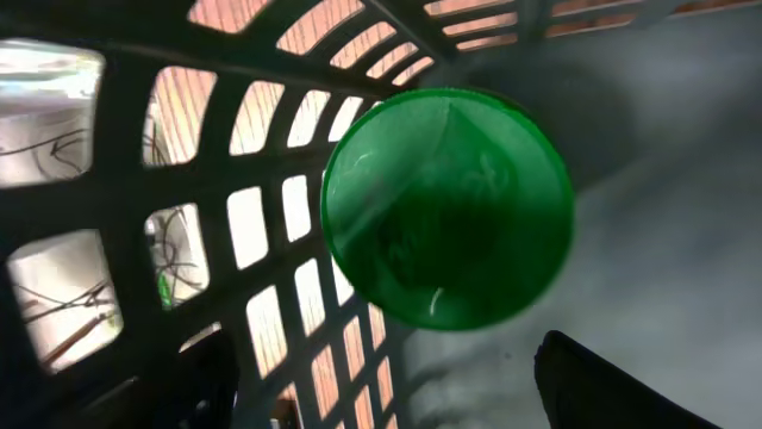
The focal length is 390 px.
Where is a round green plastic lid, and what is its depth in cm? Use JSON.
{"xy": [448, 196], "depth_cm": 9.8}
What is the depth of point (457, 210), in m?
0.10
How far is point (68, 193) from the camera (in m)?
0.06
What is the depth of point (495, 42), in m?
0.15
